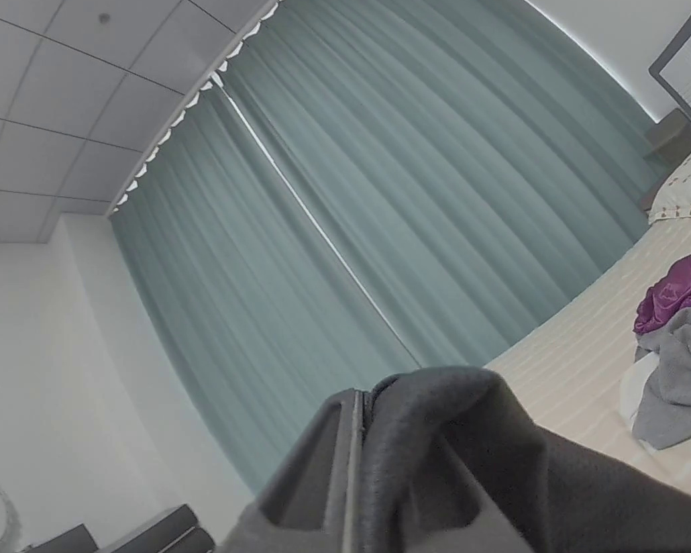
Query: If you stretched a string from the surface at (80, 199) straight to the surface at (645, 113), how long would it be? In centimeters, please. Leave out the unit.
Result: 384.7
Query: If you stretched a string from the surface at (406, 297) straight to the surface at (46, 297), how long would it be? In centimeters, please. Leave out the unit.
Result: 271.9
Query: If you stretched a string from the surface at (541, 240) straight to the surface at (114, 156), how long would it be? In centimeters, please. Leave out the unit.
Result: 293.7
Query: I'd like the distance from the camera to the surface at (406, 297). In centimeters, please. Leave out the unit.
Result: 177.5
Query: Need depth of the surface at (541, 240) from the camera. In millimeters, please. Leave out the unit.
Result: 1493
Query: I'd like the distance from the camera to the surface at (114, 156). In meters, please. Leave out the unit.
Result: 2.302
